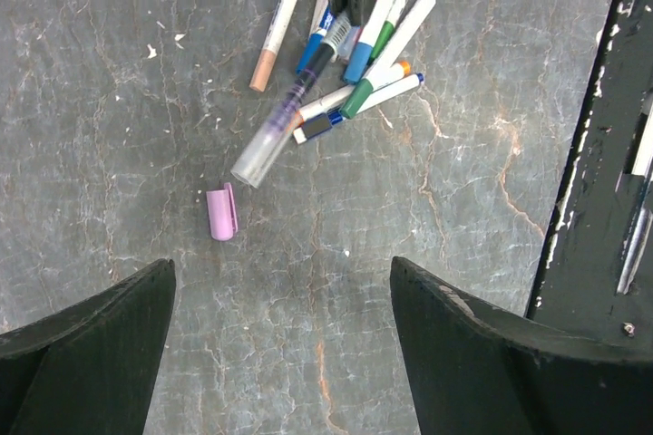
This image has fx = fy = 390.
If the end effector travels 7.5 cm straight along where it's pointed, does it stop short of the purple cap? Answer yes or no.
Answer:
Yes.
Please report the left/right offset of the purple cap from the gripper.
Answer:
About 4.8 cm to the left.
